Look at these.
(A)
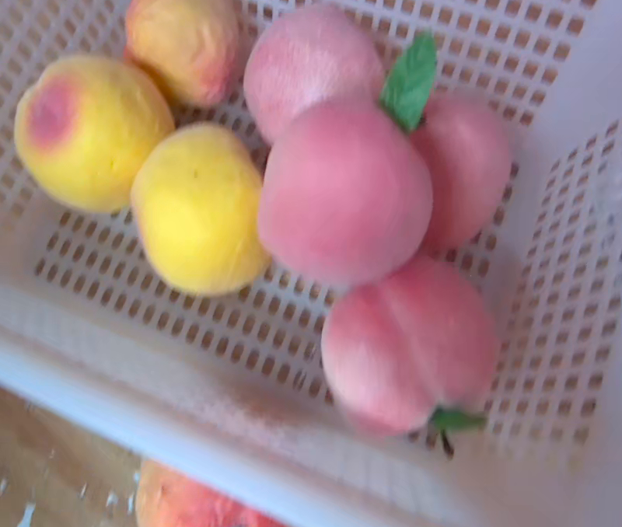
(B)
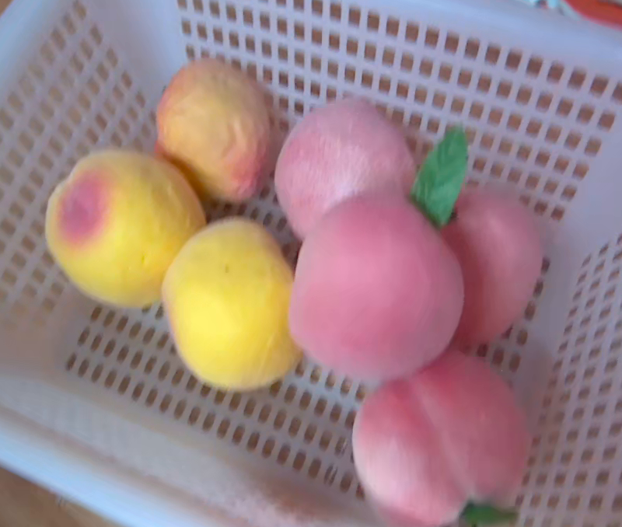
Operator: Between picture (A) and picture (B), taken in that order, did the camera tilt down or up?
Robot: Up
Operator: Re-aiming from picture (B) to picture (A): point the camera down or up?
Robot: Down
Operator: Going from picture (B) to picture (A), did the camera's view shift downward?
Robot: Yes
